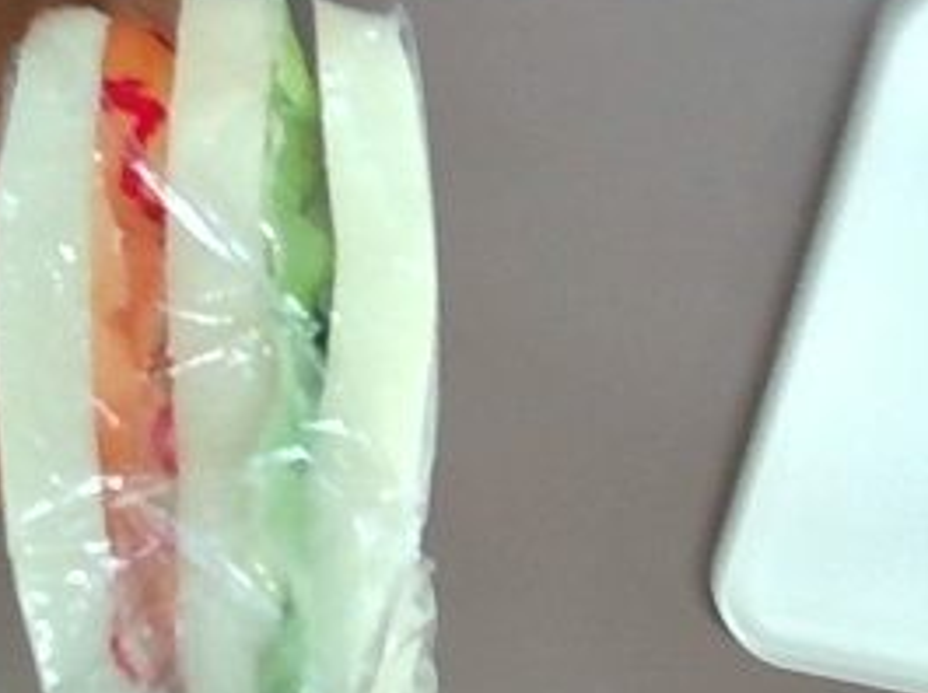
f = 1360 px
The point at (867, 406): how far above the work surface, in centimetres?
0.0 centimetres
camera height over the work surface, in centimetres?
46.2 centimetres
